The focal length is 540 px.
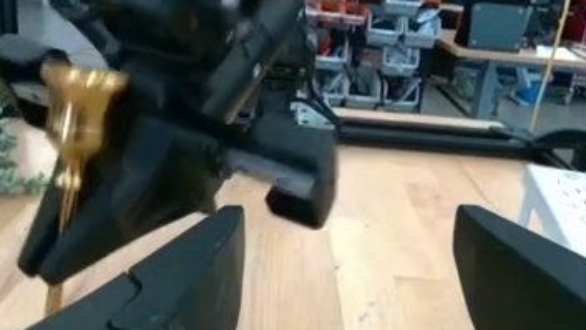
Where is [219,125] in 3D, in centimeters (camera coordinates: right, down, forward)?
(-3.2, -1.8, 23.5)

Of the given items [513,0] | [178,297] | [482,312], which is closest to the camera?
[178,297]

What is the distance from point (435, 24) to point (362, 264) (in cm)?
216.1

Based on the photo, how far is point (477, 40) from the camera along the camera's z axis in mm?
2355

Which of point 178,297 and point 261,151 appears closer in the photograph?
point 178,297

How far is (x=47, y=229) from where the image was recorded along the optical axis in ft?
0.73

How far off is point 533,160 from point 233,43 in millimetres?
644

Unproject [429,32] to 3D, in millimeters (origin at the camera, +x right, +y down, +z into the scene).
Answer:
(621, -607, 2416)

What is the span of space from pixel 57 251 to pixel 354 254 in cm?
31.0

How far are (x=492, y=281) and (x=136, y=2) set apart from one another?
0.16m

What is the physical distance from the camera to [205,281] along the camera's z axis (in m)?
0.08

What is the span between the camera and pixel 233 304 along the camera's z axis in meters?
0.10

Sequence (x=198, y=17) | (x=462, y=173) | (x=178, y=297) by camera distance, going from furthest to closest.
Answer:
(x=462, y=173), (x=198, y=17), (x=178, y=297)

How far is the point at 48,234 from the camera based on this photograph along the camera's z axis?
0.22 meters

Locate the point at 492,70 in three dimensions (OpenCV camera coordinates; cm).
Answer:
(107.5, -51.1, 286.2)

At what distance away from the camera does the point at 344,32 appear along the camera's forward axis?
249.7cm

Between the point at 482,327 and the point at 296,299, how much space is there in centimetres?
33.3

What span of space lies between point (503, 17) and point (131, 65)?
2382 millimetres

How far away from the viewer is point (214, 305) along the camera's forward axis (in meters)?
0.08

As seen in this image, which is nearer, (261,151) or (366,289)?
(261,151)

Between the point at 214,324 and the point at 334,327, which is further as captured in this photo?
the point at 334,327

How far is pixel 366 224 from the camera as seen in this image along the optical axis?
1.779 feet

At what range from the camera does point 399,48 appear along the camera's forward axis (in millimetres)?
2453
